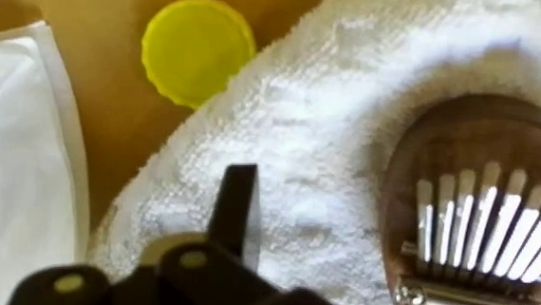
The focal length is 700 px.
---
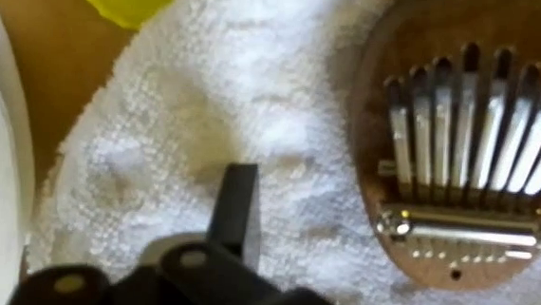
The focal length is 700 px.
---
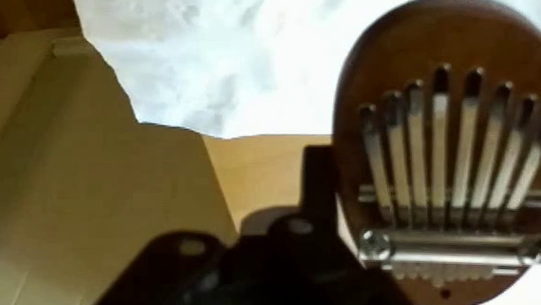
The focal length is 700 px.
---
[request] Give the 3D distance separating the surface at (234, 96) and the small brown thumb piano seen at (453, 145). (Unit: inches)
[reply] 10.2
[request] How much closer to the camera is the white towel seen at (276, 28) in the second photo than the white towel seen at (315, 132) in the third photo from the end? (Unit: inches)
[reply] 1.2
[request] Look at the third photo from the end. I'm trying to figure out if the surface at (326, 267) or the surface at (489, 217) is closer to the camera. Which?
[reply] surface at (489, 217)
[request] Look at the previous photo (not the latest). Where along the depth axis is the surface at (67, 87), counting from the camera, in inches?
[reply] 7.3
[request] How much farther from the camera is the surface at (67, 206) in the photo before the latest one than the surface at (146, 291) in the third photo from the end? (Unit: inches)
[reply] 2.1
